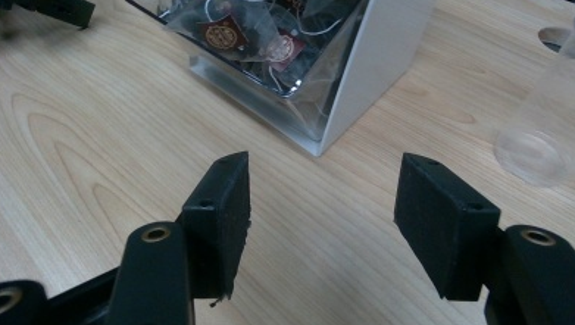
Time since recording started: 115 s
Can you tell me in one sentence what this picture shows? Two black gripper fingers reach over a light wood-grain table with a pale container holding small packets near the top and a clear plastic item at the right.
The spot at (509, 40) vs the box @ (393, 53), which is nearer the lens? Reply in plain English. The box @ (393, 53) is closer to the camera.
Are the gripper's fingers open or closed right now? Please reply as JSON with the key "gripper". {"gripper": "open"}
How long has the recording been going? The recording has been going for 115 s.
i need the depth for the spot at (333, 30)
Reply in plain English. It's about 15.3cm away.
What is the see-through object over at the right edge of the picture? It looks like a clear plastic cup.
